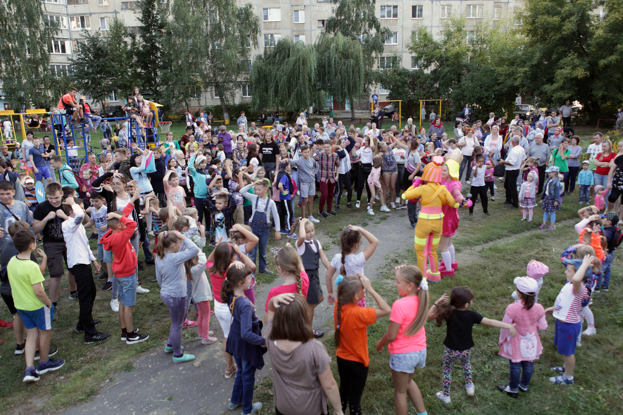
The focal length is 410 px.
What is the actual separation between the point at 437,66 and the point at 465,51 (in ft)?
8.31

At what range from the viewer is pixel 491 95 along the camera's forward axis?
29031 mm

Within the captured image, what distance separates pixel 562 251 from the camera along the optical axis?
7.38m

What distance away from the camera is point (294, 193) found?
8578 mm

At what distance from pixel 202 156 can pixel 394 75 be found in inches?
1179

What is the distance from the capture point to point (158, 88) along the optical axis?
1508 inches

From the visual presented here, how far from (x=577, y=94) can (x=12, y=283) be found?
27.7 m

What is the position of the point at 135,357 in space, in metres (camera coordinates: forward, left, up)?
(4.85, 2.11, -1.79)

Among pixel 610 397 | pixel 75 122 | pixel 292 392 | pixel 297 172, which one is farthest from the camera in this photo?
pixel 75 122

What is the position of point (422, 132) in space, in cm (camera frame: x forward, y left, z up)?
(1441, -396, 268)

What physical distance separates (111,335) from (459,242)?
20.5 ft

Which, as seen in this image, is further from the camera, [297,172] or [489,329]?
[297,172]

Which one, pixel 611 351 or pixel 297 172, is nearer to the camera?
pixel 611 351

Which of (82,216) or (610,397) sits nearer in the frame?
(610,397)

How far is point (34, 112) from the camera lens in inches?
822

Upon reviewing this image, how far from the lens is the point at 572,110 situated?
23453mm

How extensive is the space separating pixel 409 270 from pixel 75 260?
13.4 ft

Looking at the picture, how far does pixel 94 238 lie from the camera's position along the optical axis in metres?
8.73

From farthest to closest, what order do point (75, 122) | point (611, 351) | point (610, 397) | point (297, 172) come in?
point (75, 122) → point (297, 172) → point (611, 351) → point (610, 397)

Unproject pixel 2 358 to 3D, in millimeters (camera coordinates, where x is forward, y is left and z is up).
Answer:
(4883, 3726, -1824)

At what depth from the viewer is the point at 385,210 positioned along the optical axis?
10.2 metres

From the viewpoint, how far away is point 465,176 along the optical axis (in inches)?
543

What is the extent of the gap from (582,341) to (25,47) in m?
38.0
